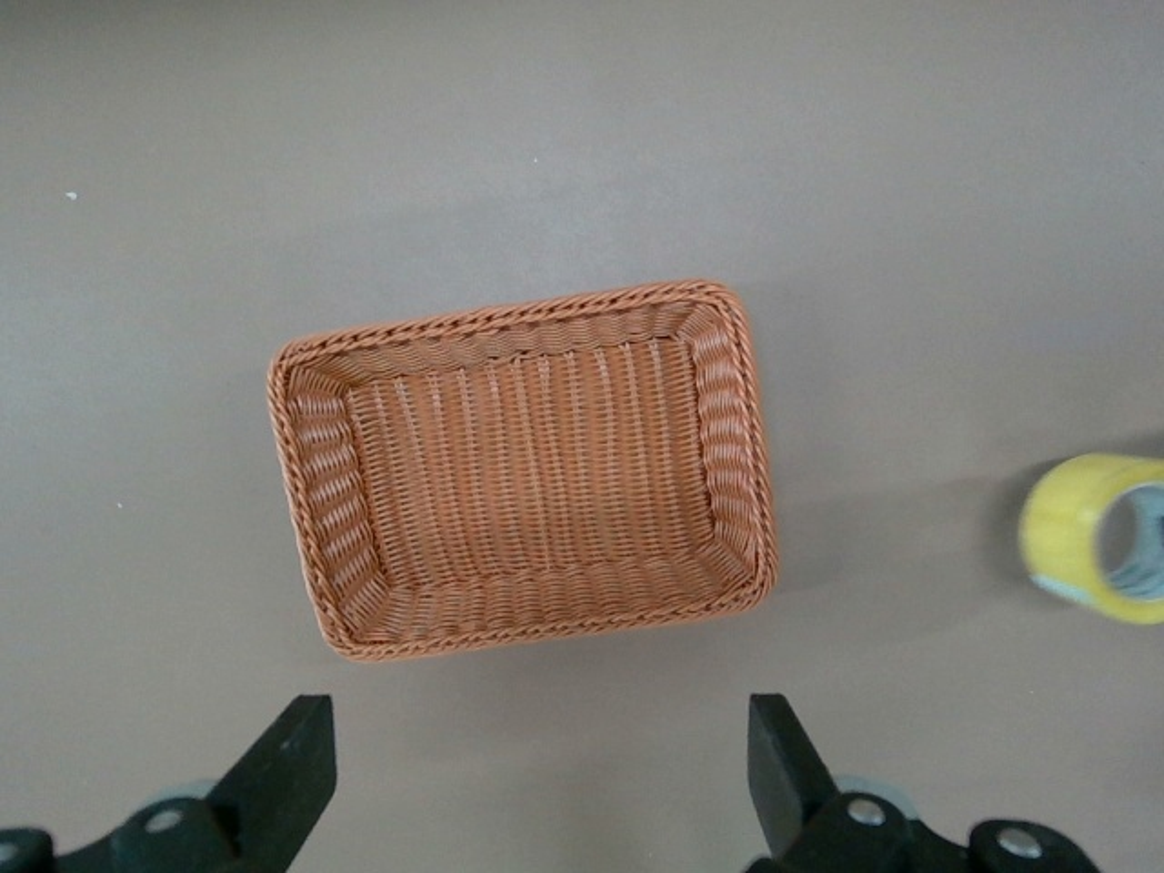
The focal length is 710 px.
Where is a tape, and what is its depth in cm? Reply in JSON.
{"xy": [1088, 537], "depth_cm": 49.9}
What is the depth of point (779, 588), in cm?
57.7
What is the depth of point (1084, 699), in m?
0.591
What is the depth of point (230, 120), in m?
0.528
